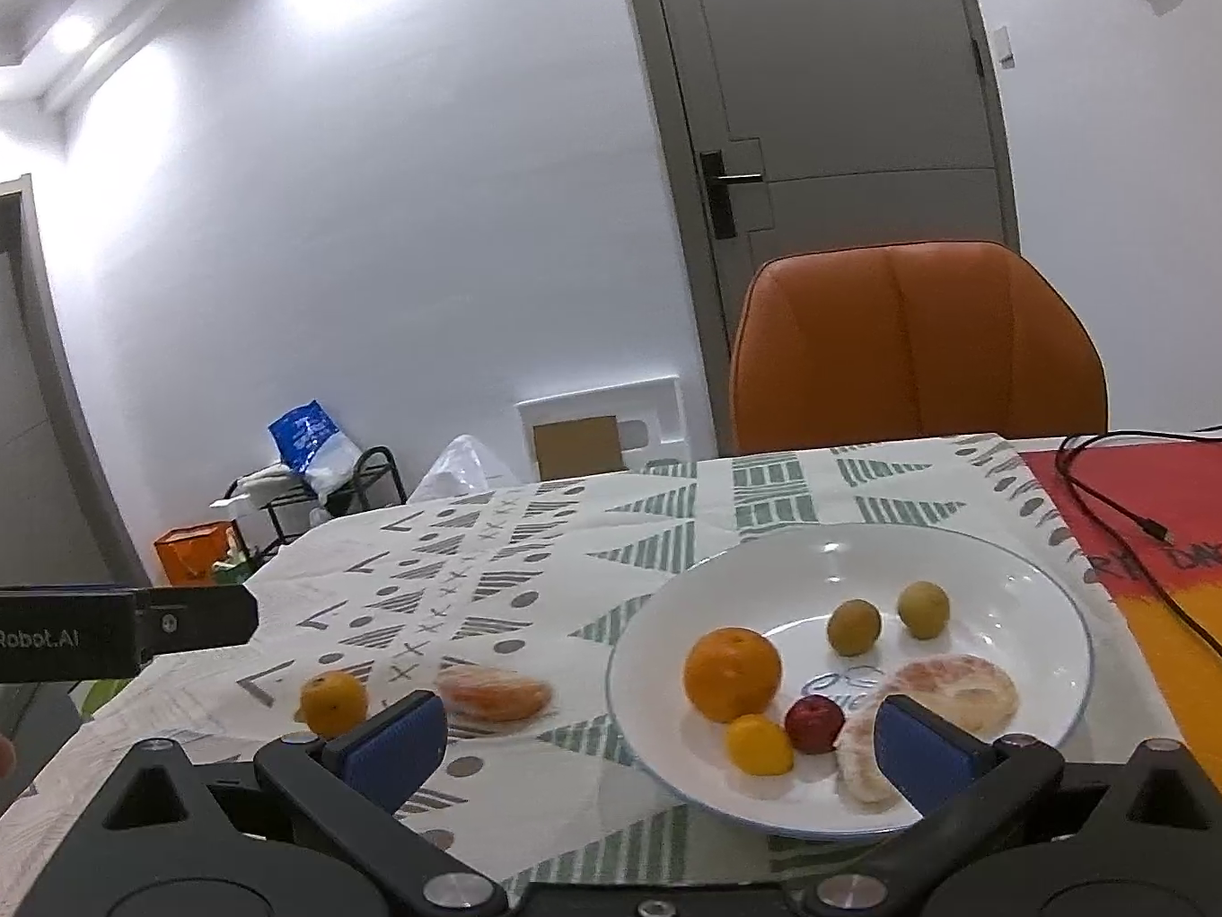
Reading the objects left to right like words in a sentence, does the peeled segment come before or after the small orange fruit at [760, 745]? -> after
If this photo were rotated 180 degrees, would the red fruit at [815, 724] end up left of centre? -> yes
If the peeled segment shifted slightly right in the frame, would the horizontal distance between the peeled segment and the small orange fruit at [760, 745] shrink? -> no
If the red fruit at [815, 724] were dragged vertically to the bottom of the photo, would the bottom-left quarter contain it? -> no
